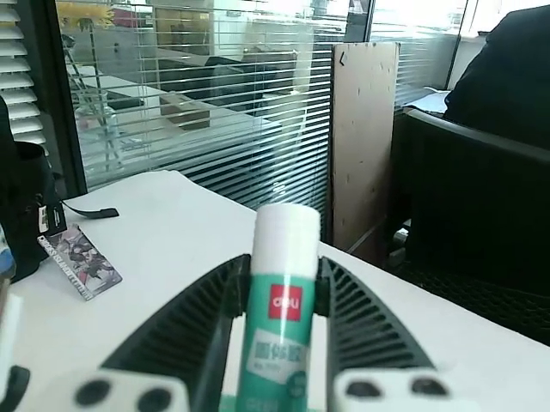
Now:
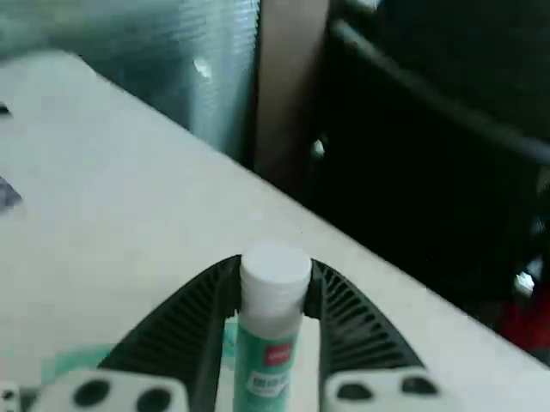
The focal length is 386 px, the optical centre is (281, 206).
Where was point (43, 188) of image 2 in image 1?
[140, 273]
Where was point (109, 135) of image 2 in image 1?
[199, 225]
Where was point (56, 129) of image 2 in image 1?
[153, 223]
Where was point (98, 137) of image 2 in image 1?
[189, 228]
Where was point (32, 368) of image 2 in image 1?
out of view
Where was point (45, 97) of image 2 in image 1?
[144, 199]
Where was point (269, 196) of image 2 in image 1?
[357, 271]
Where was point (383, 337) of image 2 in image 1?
on the gripper
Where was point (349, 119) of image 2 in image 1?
[428, 194]
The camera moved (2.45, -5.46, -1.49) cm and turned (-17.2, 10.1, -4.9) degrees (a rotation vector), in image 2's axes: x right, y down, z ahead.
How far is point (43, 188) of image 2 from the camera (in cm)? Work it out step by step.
Match in image 1: (140, 273)
Lens distortion: small
Corrected for the turn = (140, 273) rotated by (17.2, -10.1, 4.9) degrees = (56, 140)
Shift in y = 140 - 188 = -48 px
Pixels from centre = 140 - 206 = -66 px
Depth = (focal length * move down - pixels from centre * move ahead) / shift = (386 * (-5.46) - (-66) * (-1.49)) / (-48) = (-2107.56 - 98.34) / (-48) = -2205.9 / (-48) = 46.0 cm
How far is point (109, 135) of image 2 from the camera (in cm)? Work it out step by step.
Match in image 1: (199, 225)
Lens distortion: small
Corrected for the turn = (199, 225) rotated by (17.2, -10.1, 4.9) degrees = (123, 93)
Shift in y = 93 - 135 = -42 px
Pixels from centre = 93 - 206 = -113 px
Depth = (focal length * move down - pixels from centre * move ahead) / shift = (386 * (-5.46) - (-113) * (-1.49)) / (-42) = (-2107.56 - 168.37) / (-42) = -2275.93 / (-42) = 54.2 cm
